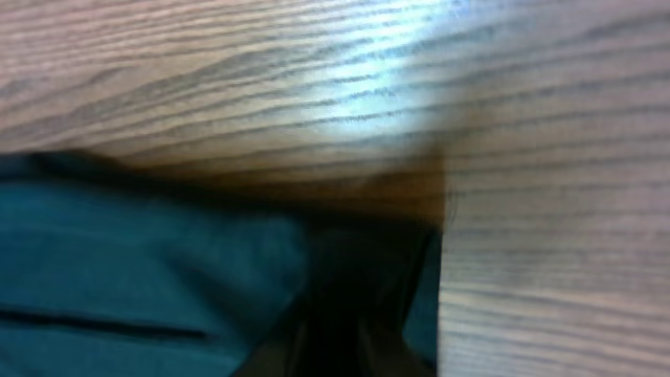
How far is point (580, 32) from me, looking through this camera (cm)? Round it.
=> roughly 12 cm
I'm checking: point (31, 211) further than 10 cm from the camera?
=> yes
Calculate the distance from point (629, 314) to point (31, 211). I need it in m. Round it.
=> roughly 0.34 m
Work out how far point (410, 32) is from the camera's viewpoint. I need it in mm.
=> roughly 140 mm
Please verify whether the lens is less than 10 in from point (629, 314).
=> yes
